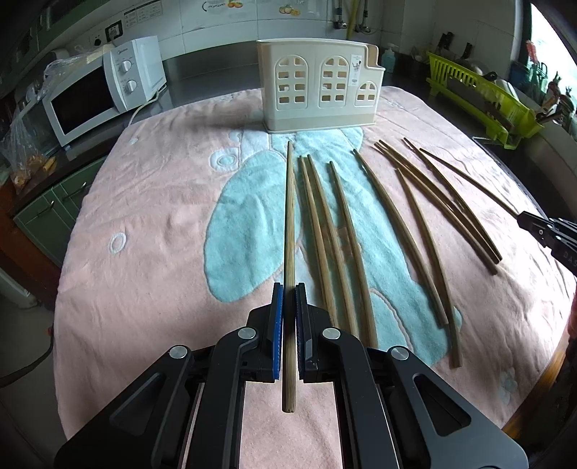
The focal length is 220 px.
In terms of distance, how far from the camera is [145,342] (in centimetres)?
13.5

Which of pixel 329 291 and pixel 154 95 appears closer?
pixel 329 291

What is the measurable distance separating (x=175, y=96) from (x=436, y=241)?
76.0 cm

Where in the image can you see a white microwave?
(101, 105)

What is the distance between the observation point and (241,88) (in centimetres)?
50.3

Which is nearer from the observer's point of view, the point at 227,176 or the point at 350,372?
the point at 350,372

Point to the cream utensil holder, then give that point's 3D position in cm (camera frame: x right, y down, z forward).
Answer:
(320, 94), at (4.3, -19.9, 27.2)

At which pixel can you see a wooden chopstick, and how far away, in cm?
(289, 216), 16.8 cm

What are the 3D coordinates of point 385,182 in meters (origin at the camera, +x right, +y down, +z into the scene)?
(0.113, -0.061, 0.244)

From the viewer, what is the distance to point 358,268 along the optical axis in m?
0.18

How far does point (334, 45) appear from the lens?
0.693 feet

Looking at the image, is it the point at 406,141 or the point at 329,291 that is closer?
the point at 329,291

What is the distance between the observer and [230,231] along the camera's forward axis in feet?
0.66

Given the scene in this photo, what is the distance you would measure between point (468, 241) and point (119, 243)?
0.39 metres

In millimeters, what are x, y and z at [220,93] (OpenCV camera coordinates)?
(-185, -365, 480)

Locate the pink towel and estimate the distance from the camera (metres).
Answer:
[151, 224], 0.207 metres

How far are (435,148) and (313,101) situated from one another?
0.730 ft

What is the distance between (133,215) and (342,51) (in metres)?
0.34

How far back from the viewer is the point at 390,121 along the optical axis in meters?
0.35

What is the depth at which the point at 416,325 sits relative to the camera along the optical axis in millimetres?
148

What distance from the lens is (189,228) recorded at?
203 mm
